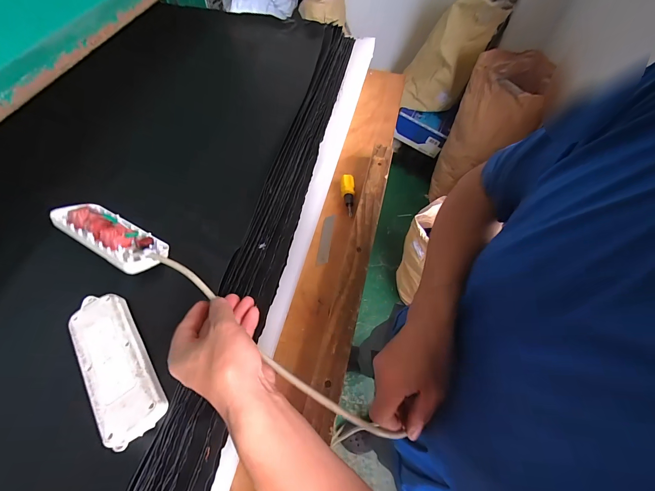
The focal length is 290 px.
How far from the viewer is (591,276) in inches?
7.38

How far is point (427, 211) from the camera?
111.5cm

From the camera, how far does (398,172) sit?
6.674 ft

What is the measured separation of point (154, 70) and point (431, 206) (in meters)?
0.944

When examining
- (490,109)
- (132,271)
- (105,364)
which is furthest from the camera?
(490,109)

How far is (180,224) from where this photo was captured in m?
0.417

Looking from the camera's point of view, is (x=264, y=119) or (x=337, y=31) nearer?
(x=337, y=31)

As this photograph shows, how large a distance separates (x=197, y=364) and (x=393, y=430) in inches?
8.21

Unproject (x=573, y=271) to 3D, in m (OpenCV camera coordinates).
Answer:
(0.168, 0.018, 0.200)

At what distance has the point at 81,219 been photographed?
376 millimetres

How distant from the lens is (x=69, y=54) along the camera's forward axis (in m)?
0.480

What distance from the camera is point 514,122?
136.1cm

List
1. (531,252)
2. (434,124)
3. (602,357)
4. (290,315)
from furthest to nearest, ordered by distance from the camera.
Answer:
1. (434,124)
2. (290,315)
3. (531,252)
4. (602,357)

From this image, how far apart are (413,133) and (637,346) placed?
1.891 metres

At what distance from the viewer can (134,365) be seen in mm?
297

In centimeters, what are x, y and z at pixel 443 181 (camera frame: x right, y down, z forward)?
(69.4, -38.5, 175.5)

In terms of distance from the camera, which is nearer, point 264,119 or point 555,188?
point 555,188

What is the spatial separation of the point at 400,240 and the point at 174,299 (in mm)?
1470

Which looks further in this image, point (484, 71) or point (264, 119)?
point (484, 71)

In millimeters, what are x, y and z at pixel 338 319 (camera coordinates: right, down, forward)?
(15, 98, 389)

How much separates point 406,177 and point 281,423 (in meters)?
1.993

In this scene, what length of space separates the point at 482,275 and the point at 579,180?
11.2 cm

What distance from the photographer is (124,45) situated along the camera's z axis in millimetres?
625
